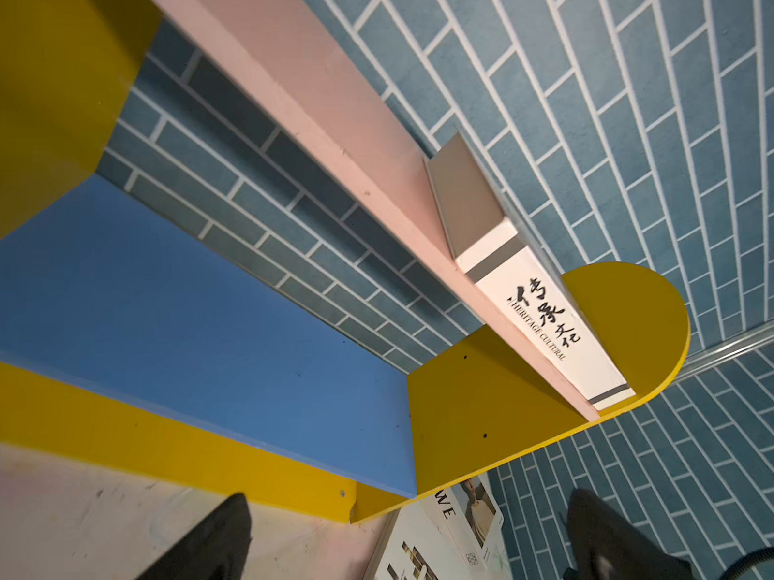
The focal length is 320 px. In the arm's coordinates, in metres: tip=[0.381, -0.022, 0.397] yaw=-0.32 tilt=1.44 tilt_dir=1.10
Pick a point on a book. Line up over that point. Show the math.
Book: at (499, 254)
Where the gripper would land: below the picture
Error right in the picture ≈ 0.043 m
Error up in the picture ≈ 0.145 m
Picture right, in the arm's axes = (cos(yaw), sin(yaw)) = (cos(-0.32), sin(-0.32)) = (0.949, -0.315)
Picture up, in the arm's axes = (-sin(yaw), cos(yaw)) = (0.315, 0.949)
Move = error right × picture right + error up × picture up = 0.043 × (0.949, -0.315) + 0.145 × (0.315, 0.949) = (0.086, 0.124) m
Target = tip + move = (0.381, -0.022) + (0.086, 0.124) = (0.467, 0.102) m
Distance to move = √(0.086² + 0.124²) = 0.151 m
Already lined up (within 0.02 m)? 0.151 ≥ 0.02, so no
